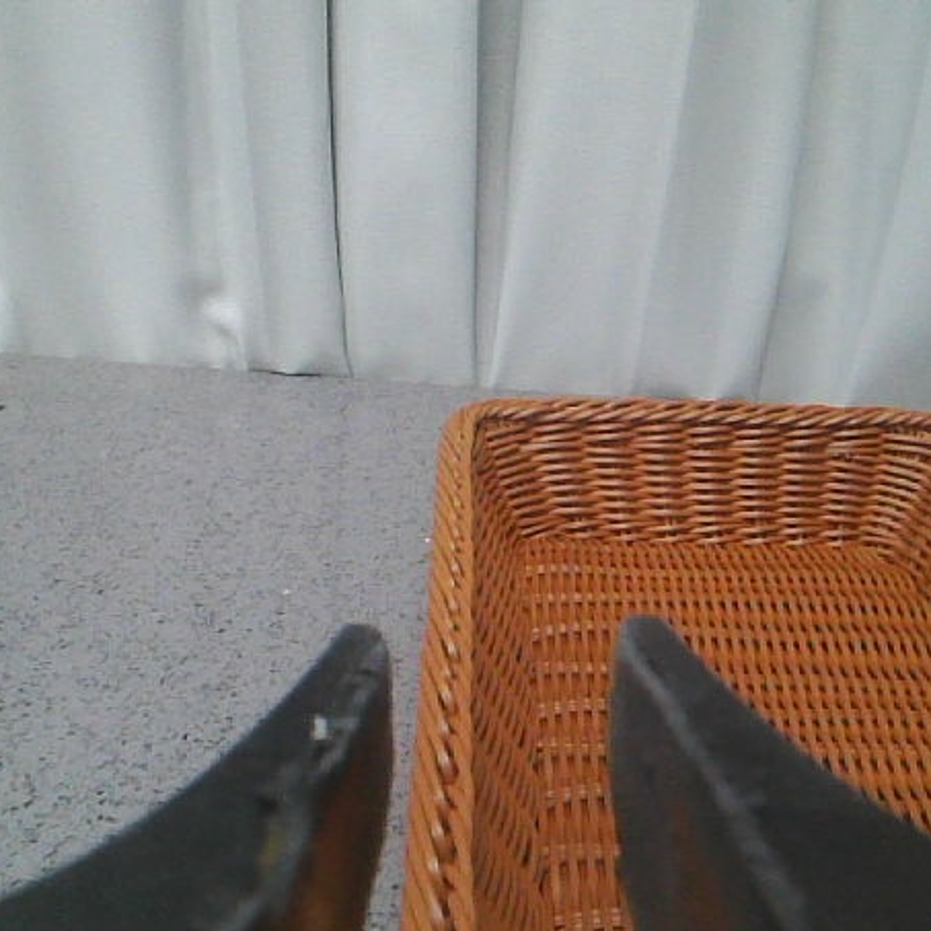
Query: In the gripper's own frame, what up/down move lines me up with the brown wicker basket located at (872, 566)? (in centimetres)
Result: down by 13.2 cm
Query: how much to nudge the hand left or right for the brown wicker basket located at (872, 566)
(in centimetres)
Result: right by 16.8 cm
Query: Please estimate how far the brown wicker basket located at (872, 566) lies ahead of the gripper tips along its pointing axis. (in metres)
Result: 0.302 m
